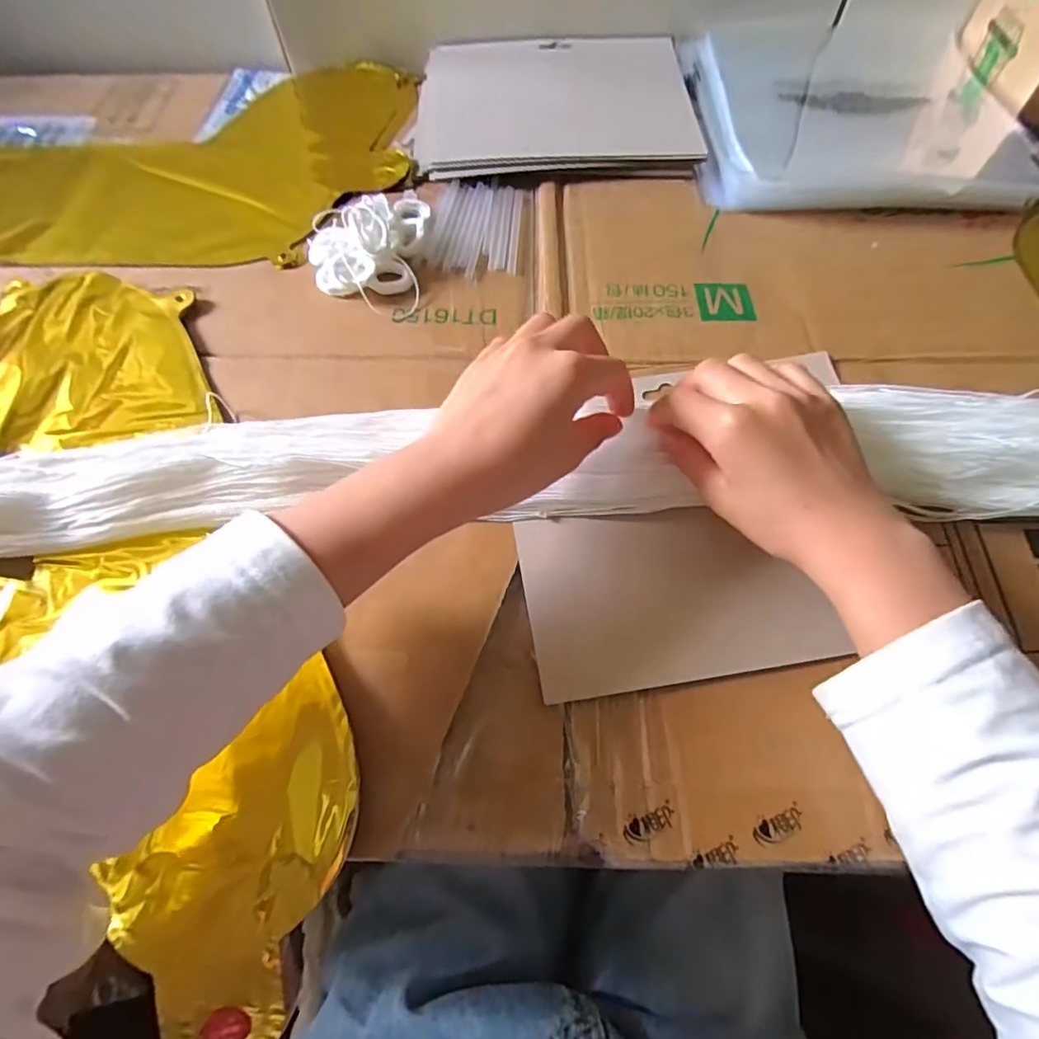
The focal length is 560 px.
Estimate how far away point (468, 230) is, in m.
0.378
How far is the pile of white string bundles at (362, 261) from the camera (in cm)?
35.1
